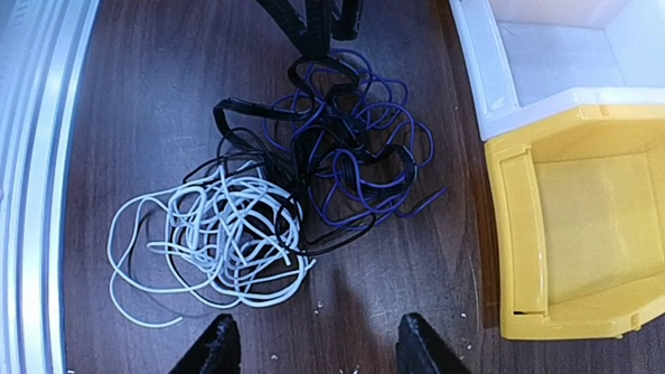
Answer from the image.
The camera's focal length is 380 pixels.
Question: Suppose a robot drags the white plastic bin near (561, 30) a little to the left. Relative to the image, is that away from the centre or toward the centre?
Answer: toward the centre

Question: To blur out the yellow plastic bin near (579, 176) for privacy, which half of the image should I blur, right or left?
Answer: right

